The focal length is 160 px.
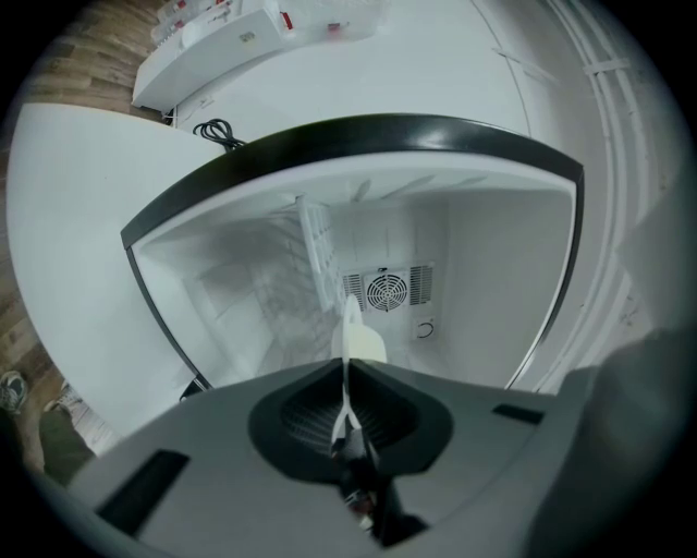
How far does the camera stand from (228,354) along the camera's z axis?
192 millimetres

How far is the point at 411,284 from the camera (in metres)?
0.32

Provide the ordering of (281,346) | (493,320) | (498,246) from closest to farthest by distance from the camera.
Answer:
(498,246), (493,320), (281,346)

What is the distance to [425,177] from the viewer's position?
86 mm

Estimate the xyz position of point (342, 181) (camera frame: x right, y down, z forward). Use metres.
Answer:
(-0.003, -0.056, 0.086)

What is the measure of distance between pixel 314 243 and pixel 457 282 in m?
0.28

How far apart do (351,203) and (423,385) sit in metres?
0.26

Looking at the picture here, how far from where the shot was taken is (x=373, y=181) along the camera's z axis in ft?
0.30

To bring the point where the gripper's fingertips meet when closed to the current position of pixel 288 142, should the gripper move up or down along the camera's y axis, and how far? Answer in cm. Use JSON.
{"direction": "up", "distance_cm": 11.9}

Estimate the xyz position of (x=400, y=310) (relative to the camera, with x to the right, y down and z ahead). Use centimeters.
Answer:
(11.4, 6.9, 34.3)

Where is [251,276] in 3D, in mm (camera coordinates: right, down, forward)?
(-176, -4, 275)

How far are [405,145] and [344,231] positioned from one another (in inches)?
8.68

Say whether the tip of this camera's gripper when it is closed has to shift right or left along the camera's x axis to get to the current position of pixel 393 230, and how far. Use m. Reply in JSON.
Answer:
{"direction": "right", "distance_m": 0.074}

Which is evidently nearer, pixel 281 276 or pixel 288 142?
pixel 288 142

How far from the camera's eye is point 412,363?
0.34 metres

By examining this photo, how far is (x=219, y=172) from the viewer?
0.07 meters

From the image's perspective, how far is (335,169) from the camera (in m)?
0.07

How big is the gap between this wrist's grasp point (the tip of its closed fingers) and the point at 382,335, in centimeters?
28.4

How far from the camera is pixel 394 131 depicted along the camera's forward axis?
6.1cm

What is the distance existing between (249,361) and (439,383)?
0.28 m

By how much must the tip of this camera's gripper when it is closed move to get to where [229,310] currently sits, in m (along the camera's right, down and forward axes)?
(-0.182, -0.006, 0.101)

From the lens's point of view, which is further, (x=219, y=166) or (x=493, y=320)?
(x=493, y=320)

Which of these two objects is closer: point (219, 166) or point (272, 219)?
point (219, 166)

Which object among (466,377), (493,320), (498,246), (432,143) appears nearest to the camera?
(432,143)

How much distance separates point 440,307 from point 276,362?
1.243 feet

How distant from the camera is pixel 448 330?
1.055ft
